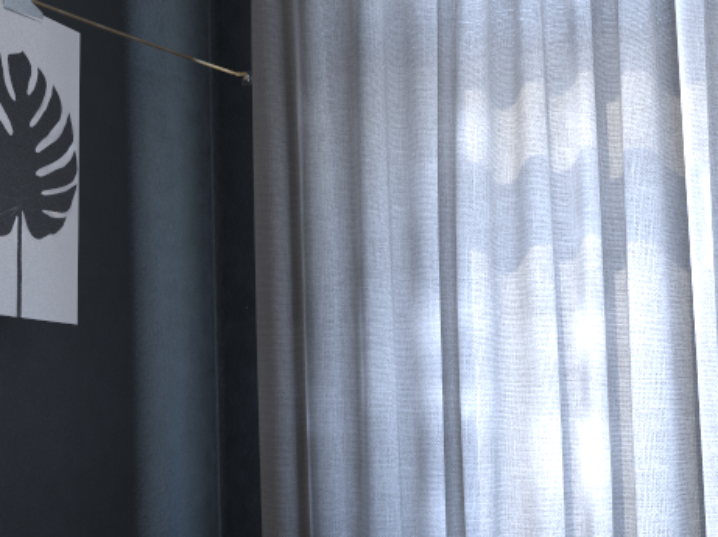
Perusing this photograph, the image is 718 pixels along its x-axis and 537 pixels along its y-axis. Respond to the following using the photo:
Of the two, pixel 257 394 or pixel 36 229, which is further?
pixel 257 394

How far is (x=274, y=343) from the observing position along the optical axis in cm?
312

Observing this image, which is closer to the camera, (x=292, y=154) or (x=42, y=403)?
(x=42, y=403)

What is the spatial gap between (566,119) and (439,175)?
0.95 ft

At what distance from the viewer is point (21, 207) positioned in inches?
95.6

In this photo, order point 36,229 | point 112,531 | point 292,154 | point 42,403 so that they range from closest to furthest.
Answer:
1. point 36,229
2. point 42,403
3. point 112,531
4. point 292,154

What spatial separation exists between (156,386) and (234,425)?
322 millimetres

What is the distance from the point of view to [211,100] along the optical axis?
3416mm

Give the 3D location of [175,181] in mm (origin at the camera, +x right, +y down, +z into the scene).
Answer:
(-431, -204, 3217)

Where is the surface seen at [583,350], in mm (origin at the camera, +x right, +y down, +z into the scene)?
(461, 171, 2898)

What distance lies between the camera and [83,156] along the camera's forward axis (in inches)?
112

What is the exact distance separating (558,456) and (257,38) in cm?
116

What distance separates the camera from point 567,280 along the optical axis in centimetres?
290

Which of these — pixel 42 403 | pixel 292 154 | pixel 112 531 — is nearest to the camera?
pixel 42 403

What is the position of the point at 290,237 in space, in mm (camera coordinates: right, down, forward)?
(-156, -70, 3122)

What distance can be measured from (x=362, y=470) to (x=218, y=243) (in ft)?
2.34

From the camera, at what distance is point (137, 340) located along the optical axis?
3.01 meters

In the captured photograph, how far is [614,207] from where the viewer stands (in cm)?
285

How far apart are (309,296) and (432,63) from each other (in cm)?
59

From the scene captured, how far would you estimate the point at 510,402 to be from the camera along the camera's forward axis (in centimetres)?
290

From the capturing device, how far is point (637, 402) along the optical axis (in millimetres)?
2858

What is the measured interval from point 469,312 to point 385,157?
0.39 metres

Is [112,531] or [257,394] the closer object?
[112,531]
